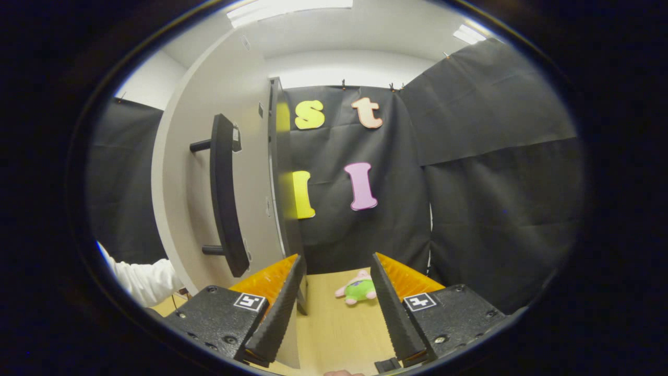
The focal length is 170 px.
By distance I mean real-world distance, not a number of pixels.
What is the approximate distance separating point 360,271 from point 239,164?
30.59 inches

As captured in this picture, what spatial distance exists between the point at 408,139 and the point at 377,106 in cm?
34.4

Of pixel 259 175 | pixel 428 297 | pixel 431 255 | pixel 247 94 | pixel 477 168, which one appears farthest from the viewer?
pixel 431 255

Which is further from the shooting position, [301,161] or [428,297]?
[301,161]

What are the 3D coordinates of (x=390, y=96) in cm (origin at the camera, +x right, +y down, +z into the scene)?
(41.0, -80.5, 100.7)

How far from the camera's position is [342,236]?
989 mm

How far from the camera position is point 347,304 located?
21.52 inches

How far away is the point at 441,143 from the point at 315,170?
0.771m

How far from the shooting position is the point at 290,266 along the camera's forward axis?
128 mm

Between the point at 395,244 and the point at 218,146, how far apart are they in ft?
3.601

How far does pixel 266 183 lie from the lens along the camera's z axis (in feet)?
1.280

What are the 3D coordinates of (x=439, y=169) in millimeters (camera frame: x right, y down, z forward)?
(590, -141, 810)

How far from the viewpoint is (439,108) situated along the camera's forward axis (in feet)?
2.280

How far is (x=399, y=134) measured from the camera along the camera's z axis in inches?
38.64

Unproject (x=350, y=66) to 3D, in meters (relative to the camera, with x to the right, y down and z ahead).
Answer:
(0.132, -1.176, 1.002)

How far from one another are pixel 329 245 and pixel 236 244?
928 mm

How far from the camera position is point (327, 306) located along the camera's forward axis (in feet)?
1.778

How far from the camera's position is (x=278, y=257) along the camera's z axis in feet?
1.244

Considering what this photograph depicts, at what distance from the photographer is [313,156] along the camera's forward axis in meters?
1.032

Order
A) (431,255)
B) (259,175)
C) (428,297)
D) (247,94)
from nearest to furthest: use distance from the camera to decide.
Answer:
(428,297) < (247,94) < (259,175) < (431,255)

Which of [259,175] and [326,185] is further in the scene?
[326,185]

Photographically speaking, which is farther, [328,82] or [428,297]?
[328,82]

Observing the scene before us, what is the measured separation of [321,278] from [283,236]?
1.760 ft
